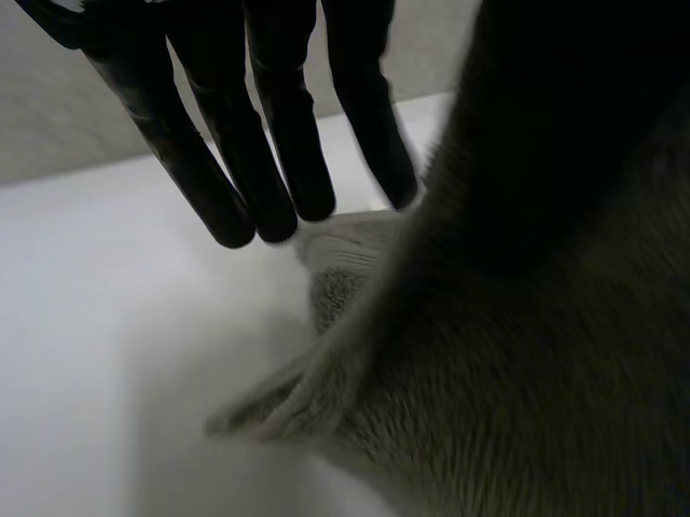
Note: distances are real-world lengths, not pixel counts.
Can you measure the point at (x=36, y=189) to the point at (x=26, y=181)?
0.026 m

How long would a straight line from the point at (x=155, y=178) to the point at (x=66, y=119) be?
0.151 m

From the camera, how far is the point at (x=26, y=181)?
0.502 m

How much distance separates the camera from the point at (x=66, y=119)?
0.501 m

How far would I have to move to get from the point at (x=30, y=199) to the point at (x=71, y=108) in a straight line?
0.121 m

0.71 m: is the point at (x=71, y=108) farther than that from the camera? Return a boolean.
false

